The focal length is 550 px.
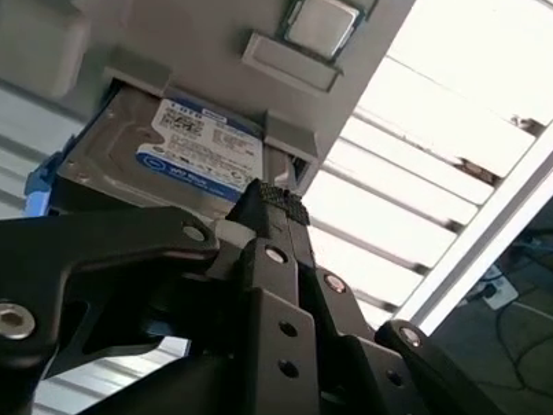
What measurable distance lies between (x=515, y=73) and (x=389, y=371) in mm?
290

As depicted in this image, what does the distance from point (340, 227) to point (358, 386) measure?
0.962 ft

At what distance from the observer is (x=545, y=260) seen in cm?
136.9

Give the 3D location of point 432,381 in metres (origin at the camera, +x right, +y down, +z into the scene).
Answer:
(0.031, 0.035, 0.109)

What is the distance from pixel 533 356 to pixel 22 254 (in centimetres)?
169.8

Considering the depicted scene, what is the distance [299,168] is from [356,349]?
0.22 m

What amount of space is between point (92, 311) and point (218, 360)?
26 mm

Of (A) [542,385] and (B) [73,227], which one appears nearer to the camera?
(B) [73,227]

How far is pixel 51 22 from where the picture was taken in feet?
0.58

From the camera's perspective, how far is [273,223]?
14.9 centimetres

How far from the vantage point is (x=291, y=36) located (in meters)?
0.31

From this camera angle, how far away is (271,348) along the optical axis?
88mm

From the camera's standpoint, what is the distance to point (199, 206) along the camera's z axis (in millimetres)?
216

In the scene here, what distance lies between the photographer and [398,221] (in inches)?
15.15

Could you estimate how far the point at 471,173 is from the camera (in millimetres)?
372

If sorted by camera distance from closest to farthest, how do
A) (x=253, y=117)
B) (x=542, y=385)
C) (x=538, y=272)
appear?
(x=253, y=117) < (x=538, y=272) < (x=542, y=385)

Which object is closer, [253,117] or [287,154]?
[287,154]

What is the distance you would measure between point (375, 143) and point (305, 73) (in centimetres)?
7.0

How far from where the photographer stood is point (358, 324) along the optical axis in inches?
4.71

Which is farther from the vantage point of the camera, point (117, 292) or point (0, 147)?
point (0, 147)

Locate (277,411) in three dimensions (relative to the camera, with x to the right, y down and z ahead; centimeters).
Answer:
(0.0, 2.9, 7.5)

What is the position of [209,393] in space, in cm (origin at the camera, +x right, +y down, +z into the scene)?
(-1.1, 2.9, 8.3)

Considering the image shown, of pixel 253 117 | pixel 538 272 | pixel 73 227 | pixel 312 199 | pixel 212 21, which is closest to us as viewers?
pixel 73 227
